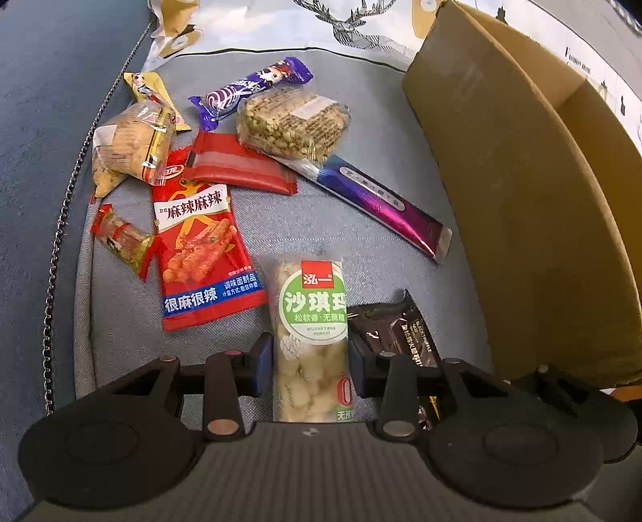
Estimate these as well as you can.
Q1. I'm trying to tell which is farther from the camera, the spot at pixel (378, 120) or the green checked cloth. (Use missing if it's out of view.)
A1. missing

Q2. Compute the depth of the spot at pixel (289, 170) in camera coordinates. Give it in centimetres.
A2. Around 21 cm.

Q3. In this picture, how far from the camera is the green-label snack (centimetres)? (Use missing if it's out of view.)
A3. The depth is 14 cm.

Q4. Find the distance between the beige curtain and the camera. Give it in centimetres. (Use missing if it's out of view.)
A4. missing

